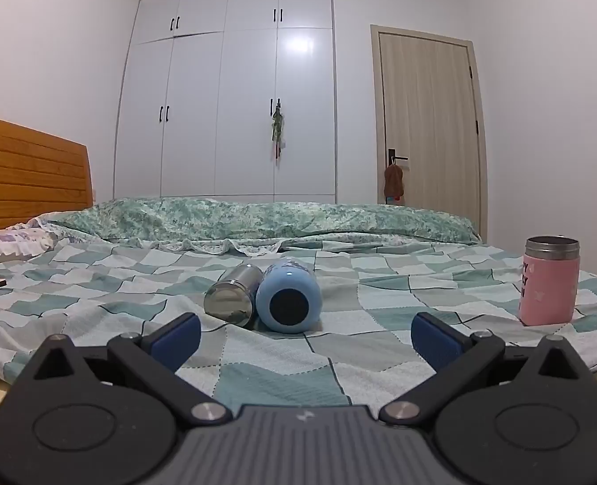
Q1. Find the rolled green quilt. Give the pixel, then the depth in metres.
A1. (264, 217), 1.2 metres

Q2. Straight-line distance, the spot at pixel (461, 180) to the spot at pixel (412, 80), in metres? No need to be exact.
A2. 0.9

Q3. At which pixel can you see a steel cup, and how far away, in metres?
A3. (234, 295), 0.4 metres

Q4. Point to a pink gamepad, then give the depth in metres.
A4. No pink gamepad visible.

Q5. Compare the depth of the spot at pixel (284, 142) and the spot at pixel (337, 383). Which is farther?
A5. spot at pixel (284, 142)

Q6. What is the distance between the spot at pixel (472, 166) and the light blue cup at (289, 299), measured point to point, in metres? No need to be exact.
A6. 2.5

